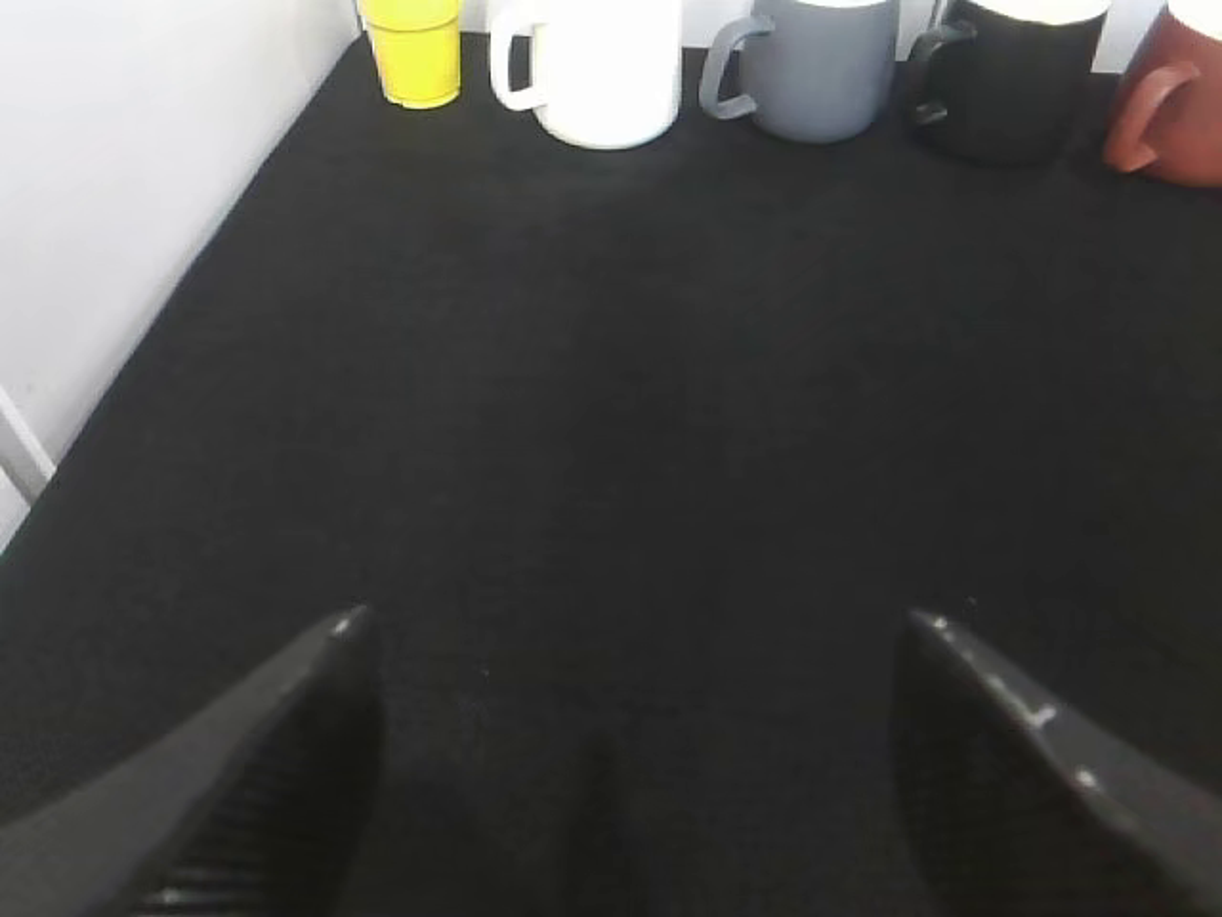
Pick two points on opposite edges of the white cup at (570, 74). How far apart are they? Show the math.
Physical size ~ 10.8 cm
Opposite edges: (491, 74), (680, 74)
Size in pixels = 680 - 491 = 189 px
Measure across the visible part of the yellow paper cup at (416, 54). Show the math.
Physical size ~ 4.9 cm
Opposite edges: (375, 54), (459, 54)
Size in pixels = 459 - 375 = 84 px
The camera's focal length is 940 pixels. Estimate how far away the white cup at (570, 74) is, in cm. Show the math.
Depth = focal length * physical size / size in pixels = 940 * 10.8 / 189 = 53.7 cm
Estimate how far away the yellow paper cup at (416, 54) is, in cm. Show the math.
Depth = focal length * physical size / size in pixels = 940 * 4.9 / 84 = 54.8 cm
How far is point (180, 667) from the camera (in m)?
0.314
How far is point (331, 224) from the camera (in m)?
0.487
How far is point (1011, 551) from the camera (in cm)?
34.7
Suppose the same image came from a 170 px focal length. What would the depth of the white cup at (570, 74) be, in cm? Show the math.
Depth = focal length * physical size / size in pixels = 170 * 10.8 / 189 = 9.7 cm
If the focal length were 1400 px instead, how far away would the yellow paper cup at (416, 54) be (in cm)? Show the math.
Depth = focal length * physical size / size in pixels = 1400 * 4.9 / 84 = 81.7 cm
